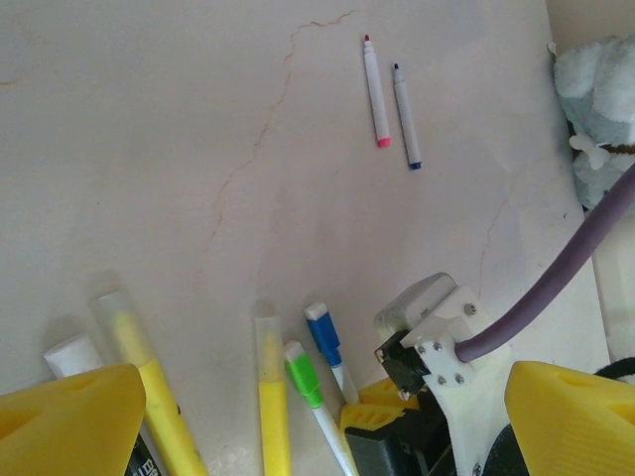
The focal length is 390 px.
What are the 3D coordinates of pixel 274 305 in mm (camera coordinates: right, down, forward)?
(-26, 41, 233)

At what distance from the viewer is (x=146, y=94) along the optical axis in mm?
198

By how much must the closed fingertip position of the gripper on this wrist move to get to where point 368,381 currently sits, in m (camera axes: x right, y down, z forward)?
(0.034, 0.066, 0.180)

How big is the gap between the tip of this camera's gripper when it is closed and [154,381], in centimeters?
11.7

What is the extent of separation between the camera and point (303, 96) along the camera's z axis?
10.25 inches

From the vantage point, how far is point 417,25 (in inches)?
13.68

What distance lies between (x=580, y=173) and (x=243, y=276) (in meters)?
0.52

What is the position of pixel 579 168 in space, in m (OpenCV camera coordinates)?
(0.357, -0.095, 0.526)

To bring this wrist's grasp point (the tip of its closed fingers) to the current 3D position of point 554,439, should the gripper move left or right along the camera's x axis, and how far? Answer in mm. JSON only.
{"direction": "right", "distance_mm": 45}

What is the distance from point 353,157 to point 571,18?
20.24 inches

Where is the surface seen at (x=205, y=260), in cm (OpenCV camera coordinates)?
(-6.0, 1.2, 21.0)

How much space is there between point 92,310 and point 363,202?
184 millimetres

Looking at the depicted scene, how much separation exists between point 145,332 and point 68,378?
110 millimetres

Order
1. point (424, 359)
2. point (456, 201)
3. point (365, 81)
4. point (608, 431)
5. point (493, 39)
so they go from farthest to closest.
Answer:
point (493, 39) → point (456, 201) → point (365, 81) → point (424, 359) → point (608, 431)

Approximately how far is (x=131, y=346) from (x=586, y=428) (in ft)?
0.56

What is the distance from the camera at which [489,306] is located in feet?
1.24

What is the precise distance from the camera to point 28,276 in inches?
6.37

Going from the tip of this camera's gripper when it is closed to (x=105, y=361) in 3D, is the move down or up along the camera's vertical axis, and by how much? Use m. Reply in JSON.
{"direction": "down", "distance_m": 0.021}

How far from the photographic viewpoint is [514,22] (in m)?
0.47

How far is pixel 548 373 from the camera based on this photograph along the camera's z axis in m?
0.08

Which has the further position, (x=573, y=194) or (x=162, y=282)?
(x=573, y=194)

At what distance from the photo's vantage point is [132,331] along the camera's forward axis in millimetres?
179

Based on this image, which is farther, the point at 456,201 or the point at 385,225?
the point at 456,201

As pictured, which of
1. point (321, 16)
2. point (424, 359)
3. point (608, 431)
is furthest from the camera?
point (321, 16)

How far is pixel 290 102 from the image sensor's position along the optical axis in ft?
0.83

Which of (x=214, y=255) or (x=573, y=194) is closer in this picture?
(x=214, y=255)

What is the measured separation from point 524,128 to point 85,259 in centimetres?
47.4
